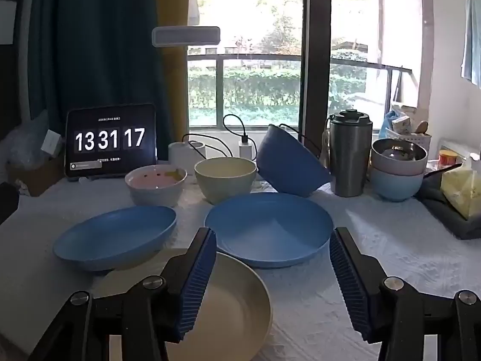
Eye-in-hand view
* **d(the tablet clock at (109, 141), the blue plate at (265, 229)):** 442 mm
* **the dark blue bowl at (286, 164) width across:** 130 mm
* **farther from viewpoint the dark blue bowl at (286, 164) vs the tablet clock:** the tablet clock
